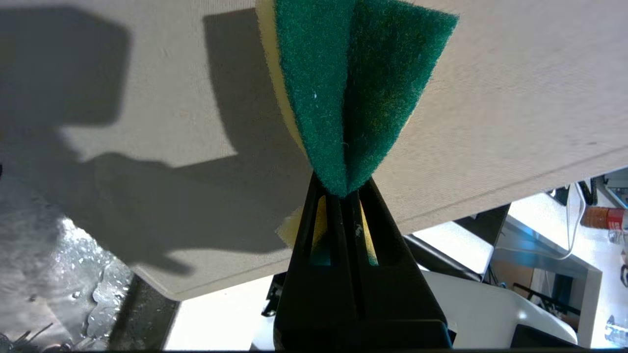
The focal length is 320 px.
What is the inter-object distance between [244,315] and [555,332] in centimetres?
30.3

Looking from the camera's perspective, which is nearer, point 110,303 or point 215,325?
point 215,325

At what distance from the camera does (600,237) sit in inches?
39.92

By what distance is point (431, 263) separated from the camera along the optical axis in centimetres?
47.4

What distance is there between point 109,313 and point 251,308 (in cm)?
27.0

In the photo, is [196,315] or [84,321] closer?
[196,315]

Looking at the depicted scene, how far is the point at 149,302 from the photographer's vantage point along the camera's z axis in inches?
20.18

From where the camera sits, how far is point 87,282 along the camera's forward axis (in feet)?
1.58

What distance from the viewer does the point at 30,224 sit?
45.0 centimetres

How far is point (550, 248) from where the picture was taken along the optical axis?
87.6 cm

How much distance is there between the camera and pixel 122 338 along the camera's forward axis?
498 mm

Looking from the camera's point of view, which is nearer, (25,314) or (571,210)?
(25,314)

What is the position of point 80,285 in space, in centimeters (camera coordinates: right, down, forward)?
(-34.9, 15.6, 47.7)

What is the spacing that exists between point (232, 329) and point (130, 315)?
0.777 ft

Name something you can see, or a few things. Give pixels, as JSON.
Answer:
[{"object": "sponge", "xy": [348, 92]}, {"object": "board", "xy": [490, 98]}]

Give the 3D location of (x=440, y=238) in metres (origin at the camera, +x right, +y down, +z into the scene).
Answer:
(0.189, 0.084, 0.471)

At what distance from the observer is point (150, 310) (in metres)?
0.51

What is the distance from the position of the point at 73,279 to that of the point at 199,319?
0.852 feet
